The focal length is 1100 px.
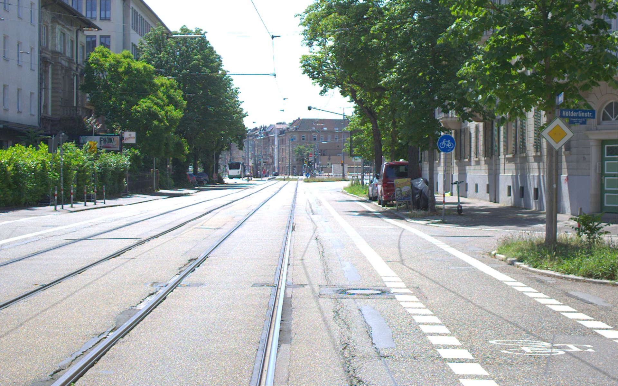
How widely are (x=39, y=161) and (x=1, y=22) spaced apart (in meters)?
18.6

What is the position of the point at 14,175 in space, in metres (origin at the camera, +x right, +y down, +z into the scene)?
(-11.05, -0.50, 41.71)

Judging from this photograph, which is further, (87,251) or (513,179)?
(513,179)

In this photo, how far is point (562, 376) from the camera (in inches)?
338

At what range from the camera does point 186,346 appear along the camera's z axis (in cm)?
985

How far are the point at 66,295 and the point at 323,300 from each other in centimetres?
317

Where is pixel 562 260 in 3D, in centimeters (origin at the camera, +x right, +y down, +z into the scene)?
(418, 116, 1804)

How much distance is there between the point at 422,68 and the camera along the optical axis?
4015 cm

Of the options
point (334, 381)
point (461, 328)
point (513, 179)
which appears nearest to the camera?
point (334, 381)

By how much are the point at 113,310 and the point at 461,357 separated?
4.51 metres

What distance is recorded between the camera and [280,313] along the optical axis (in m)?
12.2

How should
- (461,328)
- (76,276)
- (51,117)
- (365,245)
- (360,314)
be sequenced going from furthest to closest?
1. (51,117)
2. (365,245)
3. (76,276)
4. (360,314)
5. (461,328)

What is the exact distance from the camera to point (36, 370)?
8.52 metres

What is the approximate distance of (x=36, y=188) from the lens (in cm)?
4409

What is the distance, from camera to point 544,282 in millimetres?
16199

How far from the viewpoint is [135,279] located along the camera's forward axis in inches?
610

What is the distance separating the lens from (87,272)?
16.7 meters

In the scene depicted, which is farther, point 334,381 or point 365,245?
point 365,245

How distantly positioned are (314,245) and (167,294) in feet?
29.5

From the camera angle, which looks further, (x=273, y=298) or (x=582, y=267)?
(x=582, y=267)

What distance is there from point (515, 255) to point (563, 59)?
4267 mm

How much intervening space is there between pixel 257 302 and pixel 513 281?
4.71 m

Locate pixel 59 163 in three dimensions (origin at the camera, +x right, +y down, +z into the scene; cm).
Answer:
(-1091, -113, 4855)
